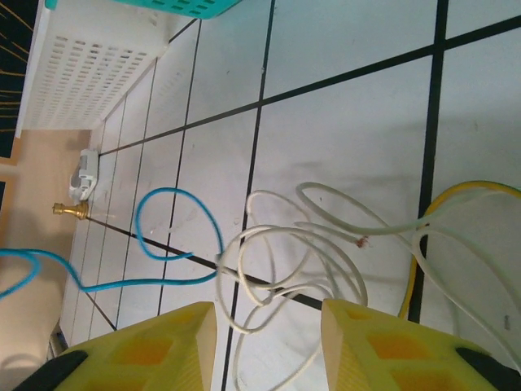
Give the distance from the end effector fingertips to the white basket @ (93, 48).

30.3 centimeters

